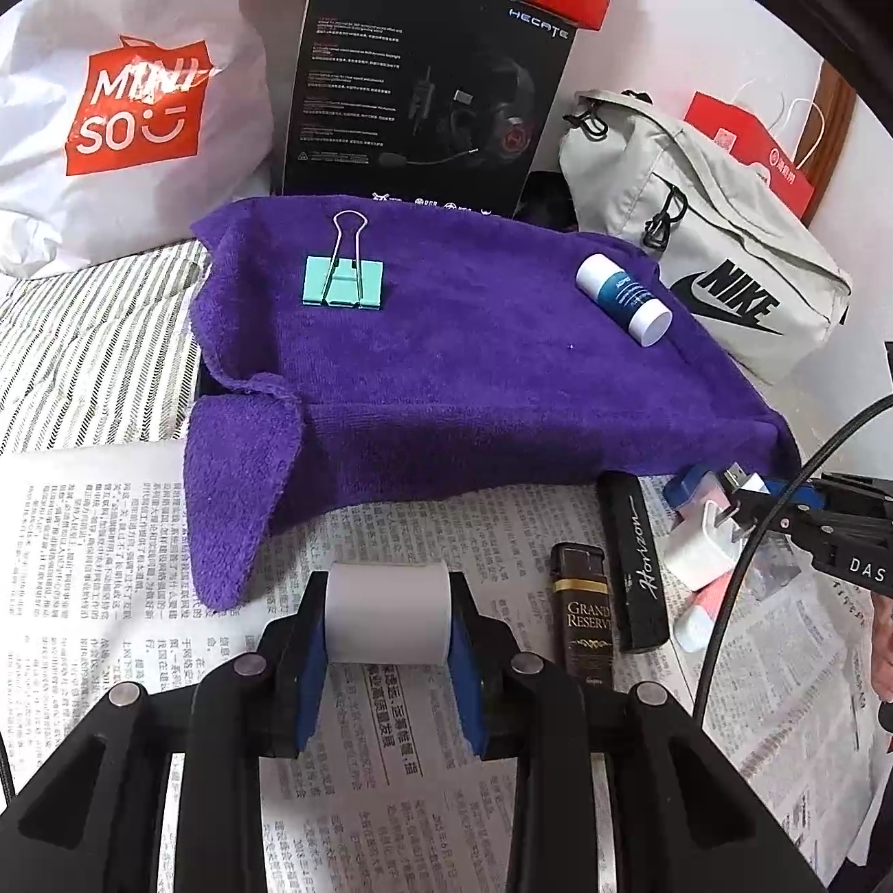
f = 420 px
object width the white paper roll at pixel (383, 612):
3.1 centimetres
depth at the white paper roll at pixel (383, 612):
10.1 centimetres
